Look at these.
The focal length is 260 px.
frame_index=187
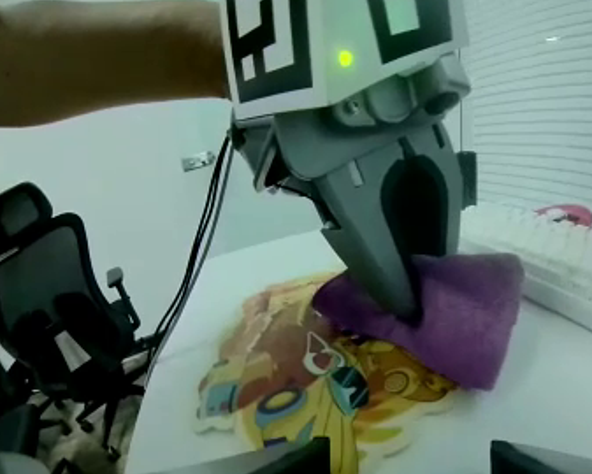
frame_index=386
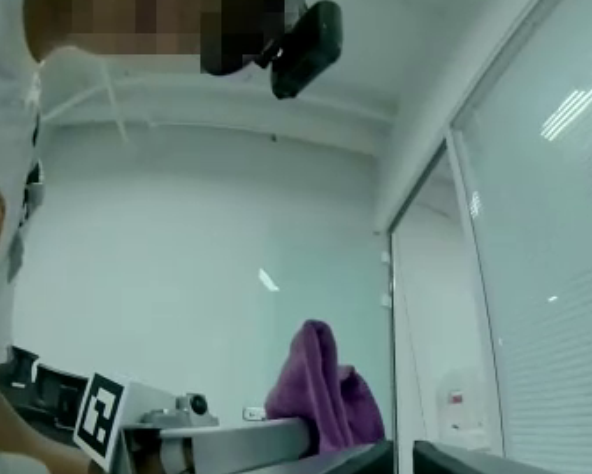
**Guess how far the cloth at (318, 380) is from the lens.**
about 13.7 cm

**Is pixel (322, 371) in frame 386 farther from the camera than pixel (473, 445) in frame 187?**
yes

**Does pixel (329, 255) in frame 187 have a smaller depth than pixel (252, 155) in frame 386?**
yes

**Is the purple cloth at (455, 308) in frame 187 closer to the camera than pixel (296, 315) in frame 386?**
yes

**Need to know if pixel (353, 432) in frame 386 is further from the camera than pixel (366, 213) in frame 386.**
no

